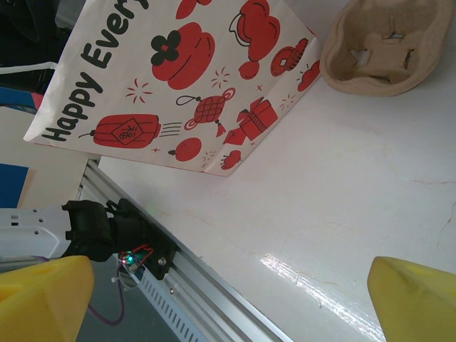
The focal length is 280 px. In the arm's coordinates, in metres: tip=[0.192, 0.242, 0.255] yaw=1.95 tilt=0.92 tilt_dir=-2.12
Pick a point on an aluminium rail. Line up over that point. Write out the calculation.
Aluminium rail: at (186, 264)
Where the gripper would land: (380, 247)
Error right in the image ≈ -0.285 m
Error up in the image ≈ -0.035 m
Image right, in the arm's axes = (cos(yaw), sin(yaw)) = (cos(1.95), sin(1.95)) = (-0.370, 0.929)
Image up, in the arm's axes = (-sin(yaw), cos(yaw)) = (-0.929, -0.370)
Move = error right * image right + error up * image up = -0.285 * (-0.370, 0.929) + (-0.035) * (-0.929, -0.370) = (0.138, -0.252) m
Goal = tip + move = (0.192, 0.242) + (0.138, -0.252) = (0.330, -0.010) m
Length of the move = sqrt(0.138^2 + (-0.252)^2) = 0.287 m
Lined up already (within 0.02 m)? 0.287 >= 0.02, so no
